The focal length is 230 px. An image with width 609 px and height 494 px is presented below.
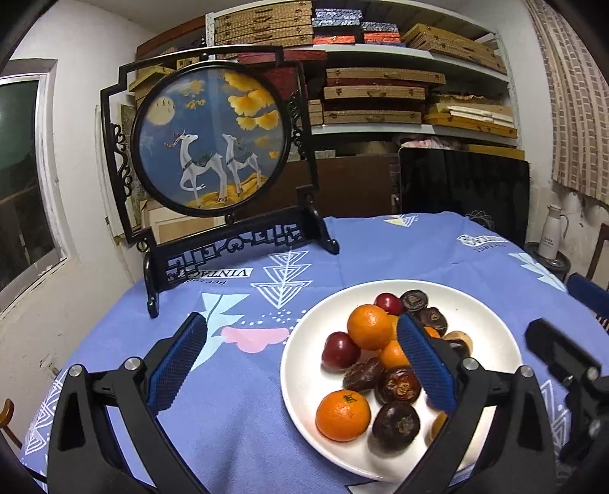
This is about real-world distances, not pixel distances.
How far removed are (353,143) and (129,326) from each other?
48.06 inches

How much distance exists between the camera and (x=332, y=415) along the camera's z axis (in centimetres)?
14.0

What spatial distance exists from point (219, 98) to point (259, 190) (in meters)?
0.20

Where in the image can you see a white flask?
(551, 231)

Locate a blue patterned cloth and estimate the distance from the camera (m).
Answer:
[236,429], 0.165 m

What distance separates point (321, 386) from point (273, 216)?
0.35 meters

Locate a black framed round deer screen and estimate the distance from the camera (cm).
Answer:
(211, 140), 36.6 cm

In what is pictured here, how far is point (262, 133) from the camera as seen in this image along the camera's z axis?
403 millimetres

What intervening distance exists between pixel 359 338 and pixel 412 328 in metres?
0.11

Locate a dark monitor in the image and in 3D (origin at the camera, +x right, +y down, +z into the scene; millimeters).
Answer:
(464, 189), at (855, -314, 983)

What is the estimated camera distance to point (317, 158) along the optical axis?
3.787 ft

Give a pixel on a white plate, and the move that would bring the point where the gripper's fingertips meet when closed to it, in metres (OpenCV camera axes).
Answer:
(491, 338), offset (0.221, 0.068, 0.060)

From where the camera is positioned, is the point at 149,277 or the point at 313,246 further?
the point at 313,246

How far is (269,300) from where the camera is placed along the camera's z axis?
1.171 feet

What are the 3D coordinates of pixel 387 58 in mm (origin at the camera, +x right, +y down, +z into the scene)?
(487, -1076, 921)

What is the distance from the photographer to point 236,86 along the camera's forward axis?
34.6 cm

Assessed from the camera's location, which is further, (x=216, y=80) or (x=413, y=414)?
(x=216, y=80)

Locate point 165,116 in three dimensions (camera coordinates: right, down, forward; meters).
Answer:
(-0.238, -0.233, 0.310)

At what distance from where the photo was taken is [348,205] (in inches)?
46.42

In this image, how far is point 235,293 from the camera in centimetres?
37.7

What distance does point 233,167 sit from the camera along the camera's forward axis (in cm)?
40.2

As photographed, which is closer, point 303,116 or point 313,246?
point 303,116
